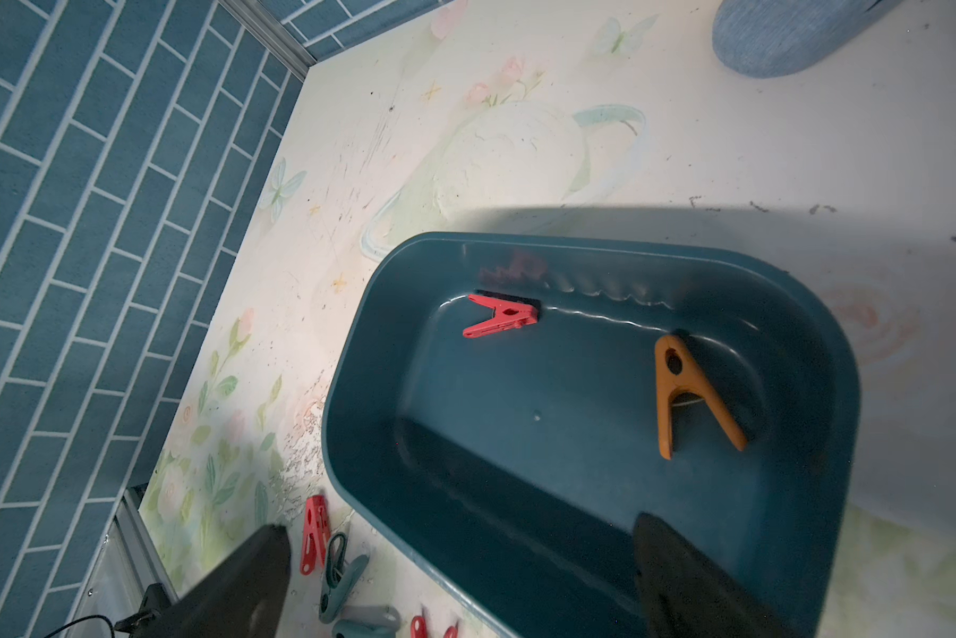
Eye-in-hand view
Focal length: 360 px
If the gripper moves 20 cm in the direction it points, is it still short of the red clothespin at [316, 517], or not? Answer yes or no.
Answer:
No
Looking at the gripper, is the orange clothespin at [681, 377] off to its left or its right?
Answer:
right
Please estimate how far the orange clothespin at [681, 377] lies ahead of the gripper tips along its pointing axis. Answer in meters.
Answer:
0.091
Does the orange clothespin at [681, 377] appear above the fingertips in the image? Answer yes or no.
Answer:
Yes
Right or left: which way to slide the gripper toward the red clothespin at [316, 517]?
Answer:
left
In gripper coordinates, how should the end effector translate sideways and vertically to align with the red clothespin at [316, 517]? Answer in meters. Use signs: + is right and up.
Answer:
(-0.115, -0.179)
